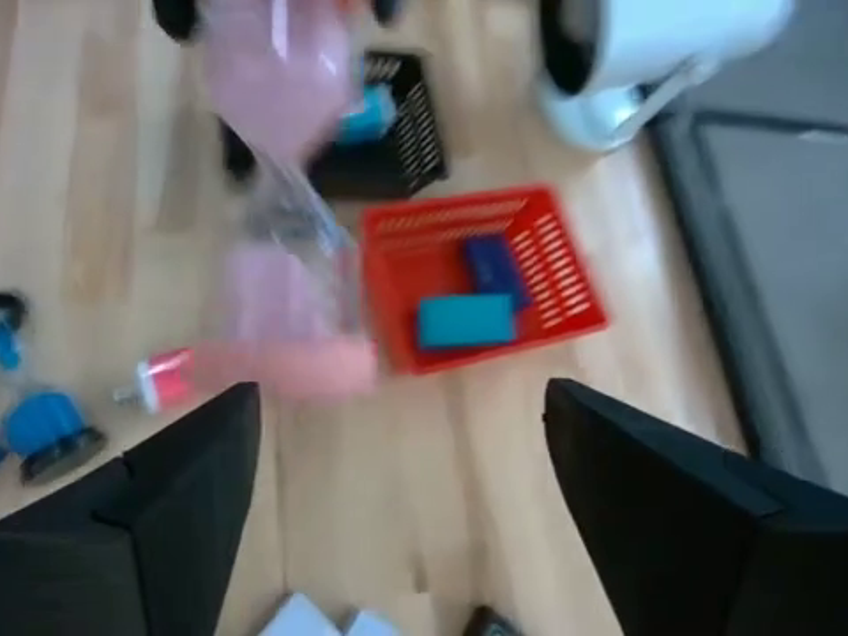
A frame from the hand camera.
how far ahead of the gripper tips is the black bin near (405, 117) along its axis
I'd say 37.2 cm.
How much should the hand move up or down, in its own frame, to line up with the black bin near (405, 117)?
Around 4.1 cm up, I think.
